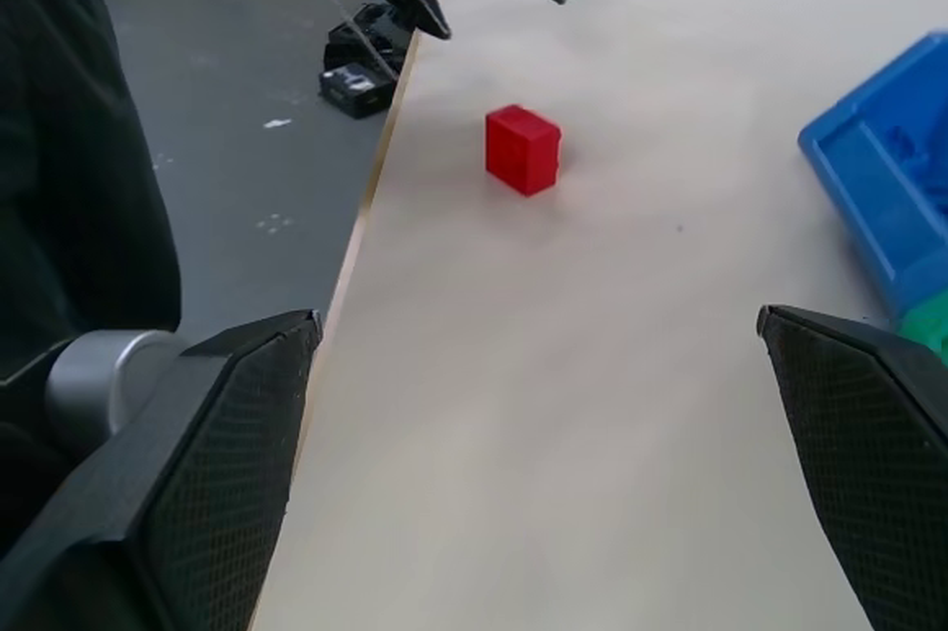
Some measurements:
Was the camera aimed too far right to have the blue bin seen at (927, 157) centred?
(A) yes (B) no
(B) no
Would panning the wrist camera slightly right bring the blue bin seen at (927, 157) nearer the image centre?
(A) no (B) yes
(B) yes
